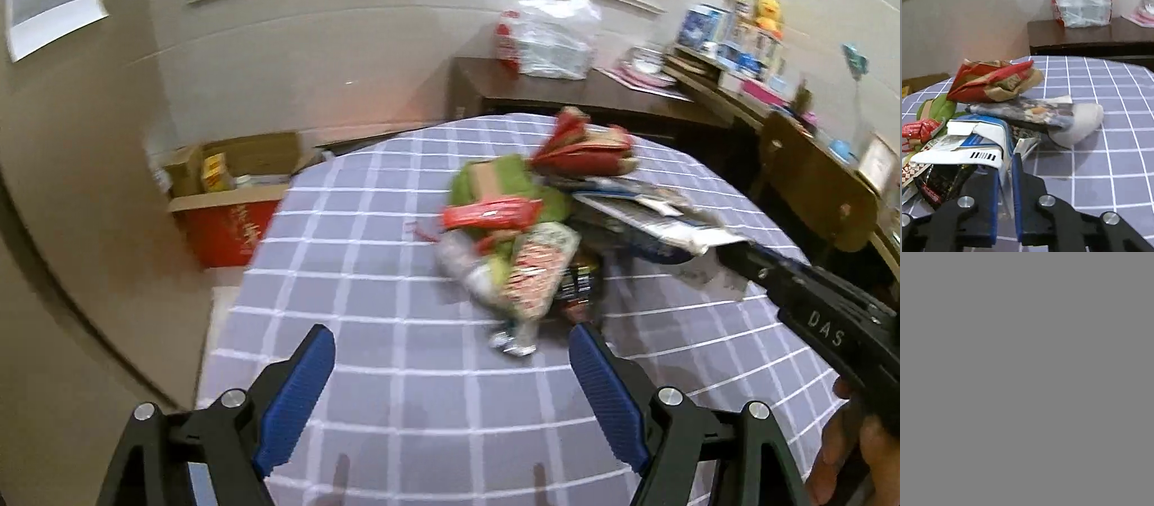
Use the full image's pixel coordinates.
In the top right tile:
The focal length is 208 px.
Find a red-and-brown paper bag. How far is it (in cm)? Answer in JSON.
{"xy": [997, 80], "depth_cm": 20.5}
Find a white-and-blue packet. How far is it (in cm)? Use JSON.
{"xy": [974, 143], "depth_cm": 13.2}
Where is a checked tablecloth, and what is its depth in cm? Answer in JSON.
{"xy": [1152, 153], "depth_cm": 17.5}
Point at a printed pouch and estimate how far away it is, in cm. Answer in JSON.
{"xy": [1041, 114], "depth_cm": 19.1}
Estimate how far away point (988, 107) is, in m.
0.20
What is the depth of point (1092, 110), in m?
0.21
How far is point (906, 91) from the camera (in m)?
1.17
